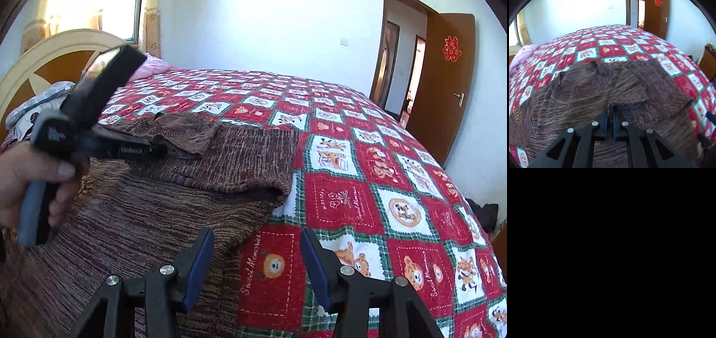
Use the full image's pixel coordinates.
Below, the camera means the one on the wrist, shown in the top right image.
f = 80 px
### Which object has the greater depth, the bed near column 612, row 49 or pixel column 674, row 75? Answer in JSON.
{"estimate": "bed near column 612, row 49"}

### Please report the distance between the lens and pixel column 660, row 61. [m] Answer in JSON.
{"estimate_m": 0.243}

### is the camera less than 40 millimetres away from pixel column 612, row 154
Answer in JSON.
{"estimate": false}

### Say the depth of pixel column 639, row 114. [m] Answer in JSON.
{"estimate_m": 0.122}

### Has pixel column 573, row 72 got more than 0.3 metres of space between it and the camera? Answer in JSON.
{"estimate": false}

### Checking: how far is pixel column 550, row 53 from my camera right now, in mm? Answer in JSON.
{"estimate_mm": 387}

